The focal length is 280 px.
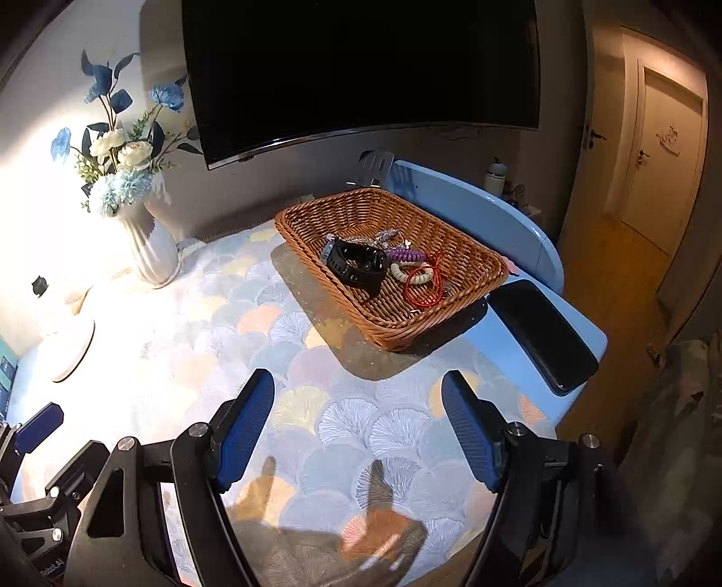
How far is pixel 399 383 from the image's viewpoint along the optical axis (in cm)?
25.5

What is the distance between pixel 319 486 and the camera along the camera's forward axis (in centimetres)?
18.7

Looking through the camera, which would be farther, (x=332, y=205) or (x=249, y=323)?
(x=332, y=205)

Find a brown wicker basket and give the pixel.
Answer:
[456, 244]

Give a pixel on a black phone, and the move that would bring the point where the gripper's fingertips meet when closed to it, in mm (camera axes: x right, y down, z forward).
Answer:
(544, 334), offset (216, 4, 143)

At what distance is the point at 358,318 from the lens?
23.4 centimetres

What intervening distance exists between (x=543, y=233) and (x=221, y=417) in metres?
0.421

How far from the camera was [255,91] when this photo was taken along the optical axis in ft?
1.006

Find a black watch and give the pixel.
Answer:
(357, 267)

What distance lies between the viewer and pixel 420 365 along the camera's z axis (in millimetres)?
268

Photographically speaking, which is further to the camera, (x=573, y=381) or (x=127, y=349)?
(x=127, y=349)

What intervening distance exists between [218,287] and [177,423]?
216 millimetres

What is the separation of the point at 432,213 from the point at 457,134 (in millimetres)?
345

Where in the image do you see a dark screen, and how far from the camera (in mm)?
(361, 68), 352 mm

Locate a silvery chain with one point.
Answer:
(384,236)

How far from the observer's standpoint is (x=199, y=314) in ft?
1.122

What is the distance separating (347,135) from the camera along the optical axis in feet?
1.697

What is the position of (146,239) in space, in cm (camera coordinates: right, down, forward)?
(-33.5, -9.6, 33.5)

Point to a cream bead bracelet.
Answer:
[418,278]

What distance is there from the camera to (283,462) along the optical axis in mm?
204

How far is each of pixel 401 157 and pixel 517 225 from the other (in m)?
0.380

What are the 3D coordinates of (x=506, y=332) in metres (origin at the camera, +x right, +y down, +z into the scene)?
(0.171, 0.037, 0.291)
